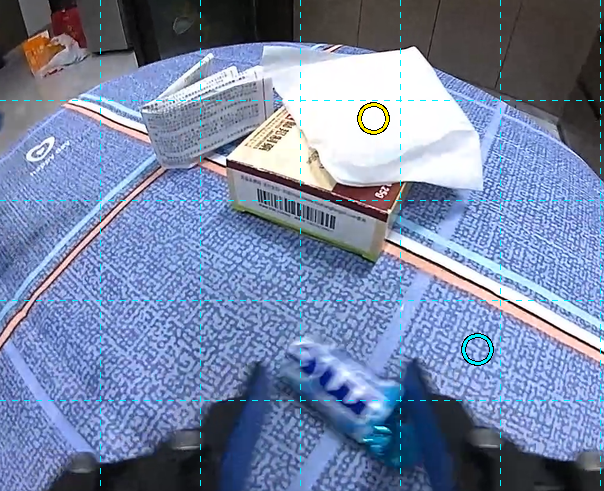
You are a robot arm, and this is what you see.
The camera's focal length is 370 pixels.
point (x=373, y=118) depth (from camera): 15 cm
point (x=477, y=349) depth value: 13 cm
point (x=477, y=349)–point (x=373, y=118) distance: 11 cm
